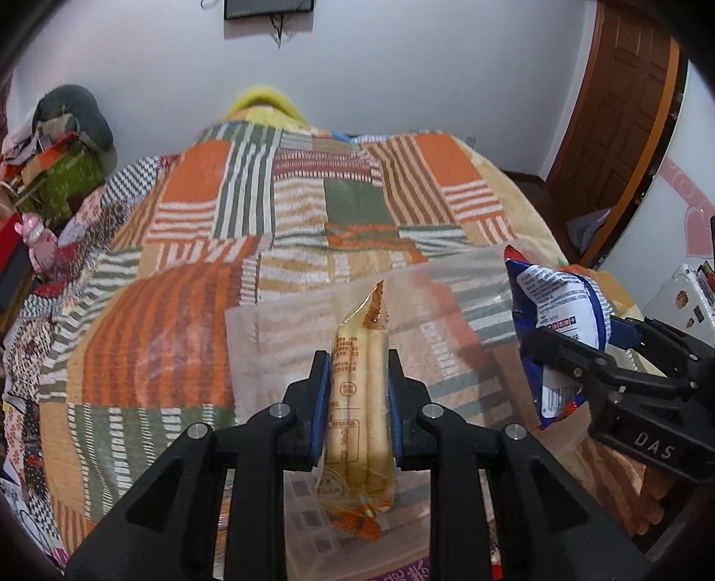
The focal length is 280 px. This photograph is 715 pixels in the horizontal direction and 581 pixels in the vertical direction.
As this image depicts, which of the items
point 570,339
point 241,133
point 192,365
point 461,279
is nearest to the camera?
point 570,339

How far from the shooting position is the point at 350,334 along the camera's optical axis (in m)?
0.109

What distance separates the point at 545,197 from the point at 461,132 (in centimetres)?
93.2

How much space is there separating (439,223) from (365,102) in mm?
1167

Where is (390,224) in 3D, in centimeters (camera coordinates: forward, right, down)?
(42.9, 5.2, -10.4)

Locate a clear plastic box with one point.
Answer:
(286,339)

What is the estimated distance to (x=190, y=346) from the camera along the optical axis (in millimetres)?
196

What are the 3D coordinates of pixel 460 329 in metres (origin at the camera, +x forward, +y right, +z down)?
(0.238, 0.093, 0.037)

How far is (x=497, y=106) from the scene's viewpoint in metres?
1.325

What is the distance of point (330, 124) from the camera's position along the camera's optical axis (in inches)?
50.02

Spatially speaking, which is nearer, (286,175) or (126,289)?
(126,289)

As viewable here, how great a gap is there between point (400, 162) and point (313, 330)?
448mm

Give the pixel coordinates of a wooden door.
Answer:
(617, 103)

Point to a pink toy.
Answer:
(38, 241)

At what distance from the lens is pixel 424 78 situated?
1.141 m

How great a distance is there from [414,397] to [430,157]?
57.5 cm

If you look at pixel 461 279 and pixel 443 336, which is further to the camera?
pixel 461 279

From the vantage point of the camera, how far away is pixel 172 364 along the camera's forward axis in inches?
7.13

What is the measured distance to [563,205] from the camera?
64.88 inches

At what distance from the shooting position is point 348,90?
1139mm
